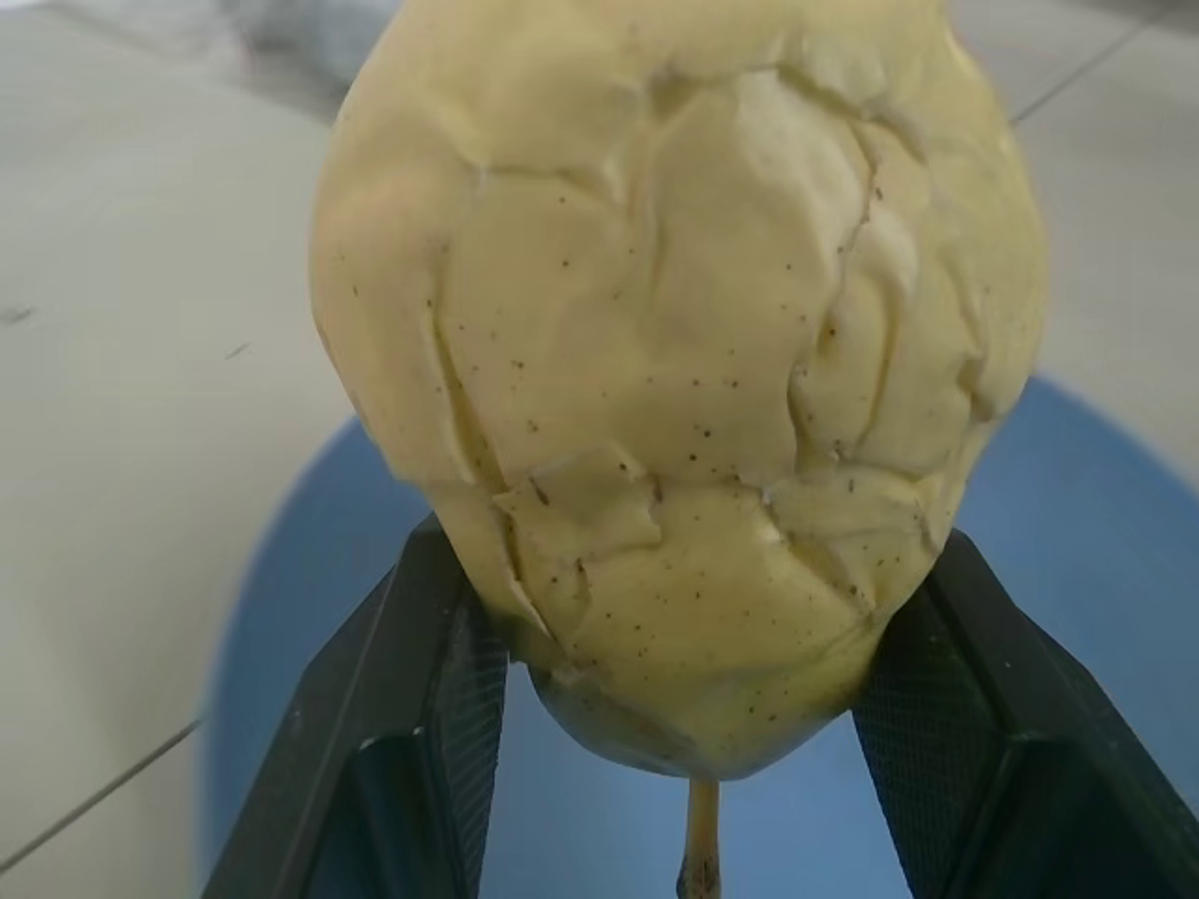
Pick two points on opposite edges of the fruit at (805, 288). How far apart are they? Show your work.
Physical size ≈ 5.8 cm
Endpoints: (443, 524), (1018, 150)
Size in the image = √((1018 − 443)² + (524 − 150)²) = 686 px
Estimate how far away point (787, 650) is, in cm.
6.3
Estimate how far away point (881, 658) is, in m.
0.073
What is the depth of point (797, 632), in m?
0.063
